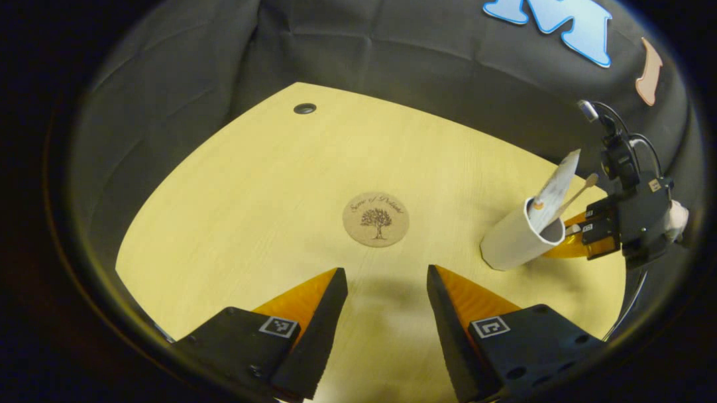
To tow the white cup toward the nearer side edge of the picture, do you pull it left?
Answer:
no
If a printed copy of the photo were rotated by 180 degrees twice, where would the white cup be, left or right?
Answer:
right
